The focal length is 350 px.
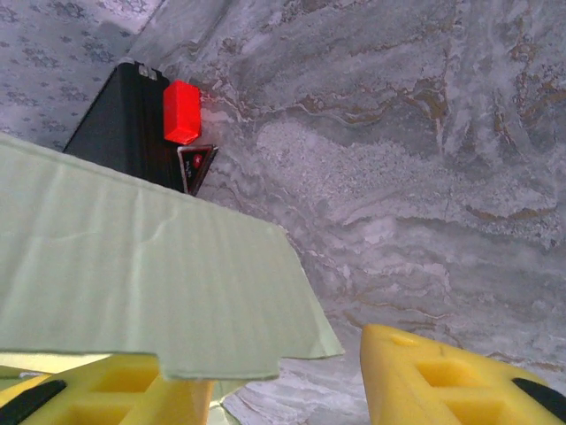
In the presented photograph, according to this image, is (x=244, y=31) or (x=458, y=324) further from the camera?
(x=244, y=31)

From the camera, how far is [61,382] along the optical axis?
0.065 metres

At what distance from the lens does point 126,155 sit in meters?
0.356

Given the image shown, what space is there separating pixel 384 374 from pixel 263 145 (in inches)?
10.26

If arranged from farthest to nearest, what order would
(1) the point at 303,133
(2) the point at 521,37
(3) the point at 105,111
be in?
1. (3) the point at 105,111
2. (1) the point at 303,133
3. (2) the point at 521,37

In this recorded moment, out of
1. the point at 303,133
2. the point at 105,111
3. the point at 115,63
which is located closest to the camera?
the point at 303,133

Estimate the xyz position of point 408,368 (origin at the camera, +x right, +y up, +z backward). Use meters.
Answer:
(0.024, -0.031, -0.067)

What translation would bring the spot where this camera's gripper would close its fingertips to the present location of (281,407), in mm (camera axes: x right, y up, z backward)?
(-3, -115, -172)

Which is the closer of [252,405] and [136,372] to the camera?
[136,372]

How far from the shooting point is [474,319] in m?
0.183

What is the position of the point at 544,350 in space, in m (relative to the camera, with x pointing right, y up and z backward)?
(0.123, -0.065, -0.162)

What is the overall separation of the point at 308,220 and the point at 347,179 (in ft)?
0.146

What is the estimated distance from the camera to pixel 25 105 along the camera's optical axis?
2.078 ft

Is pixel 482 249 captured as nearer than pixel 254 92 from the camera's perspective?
Yes

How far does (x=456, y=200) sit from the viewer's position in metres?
0.196

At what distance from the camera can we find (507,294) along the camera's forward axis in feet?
0.573

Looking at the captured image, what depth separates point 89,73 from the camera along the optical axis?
0.596 metres

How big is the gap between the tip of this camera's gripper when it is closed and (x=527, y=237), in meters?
0.146

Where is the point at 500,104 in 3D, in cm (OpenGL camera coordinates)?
(11.8, 5.9, -18.6)

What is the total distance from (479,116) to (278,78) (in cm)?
17.7

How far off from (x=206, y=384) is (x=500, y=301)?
6.26 inches

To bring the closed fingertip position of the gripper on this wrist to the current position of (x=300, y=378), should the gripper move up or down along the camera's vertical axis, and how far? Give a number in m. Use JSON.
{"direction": "down", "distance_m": 0.088}

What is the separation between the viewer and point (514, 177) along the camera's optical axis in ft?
0.585

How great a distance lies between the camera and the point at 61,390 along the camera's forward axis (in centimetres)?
6.2

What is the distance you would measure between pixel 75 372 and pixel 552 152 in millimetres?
210

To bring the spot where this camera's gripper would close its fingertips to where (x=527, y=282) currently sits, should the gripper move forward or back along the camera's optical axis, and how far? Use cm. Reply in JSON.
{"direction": "forward", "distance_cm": 7.6}

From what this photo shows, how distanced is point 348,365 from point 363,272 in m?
0.063
